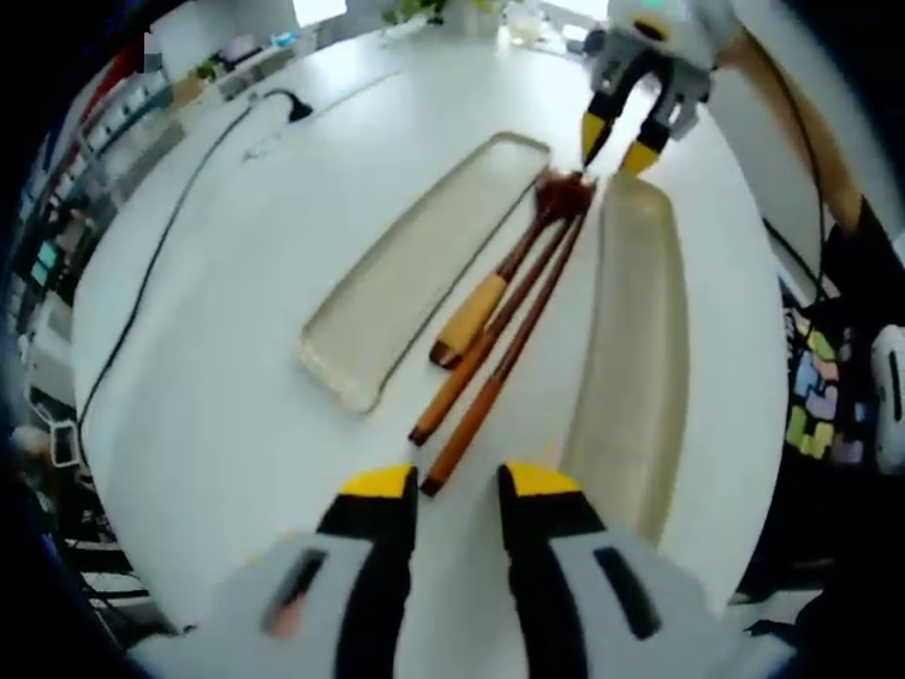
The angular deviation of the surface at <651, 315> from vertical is 89 degrees.
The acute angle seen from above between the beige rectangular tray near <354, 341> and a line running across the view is 59 degrees.
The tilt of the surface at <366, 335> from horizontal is 1 degree.
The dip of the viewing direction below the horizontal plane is 68 degrees.
